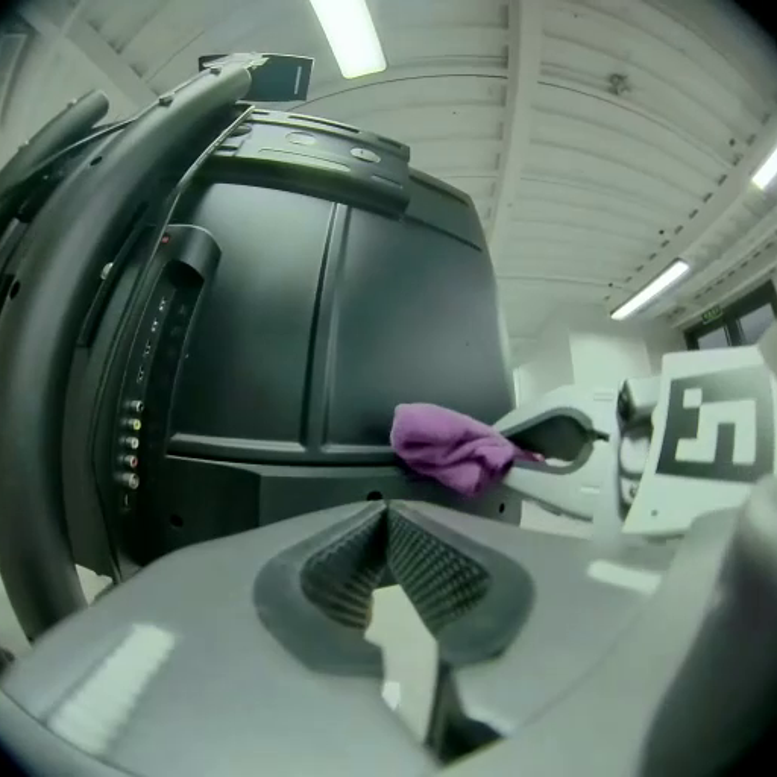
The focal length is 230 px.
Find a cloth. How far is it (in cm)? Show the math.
Pixel: (448, 445)
Endpoints: (444, 485), (476, 419)
Size in pixels = √((476 − 444)² + (485 − 419)²) = 73 px
Real size ≈ 5.7 cm
Distance from the camera = focal length × real size ÷ size in pixels = 230 × 5.7 ÷ 73 = 18.0 cm
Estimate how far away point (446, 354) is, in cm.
25.5
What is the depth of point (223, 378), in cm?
17.0
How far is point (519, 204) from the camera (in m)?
1.347
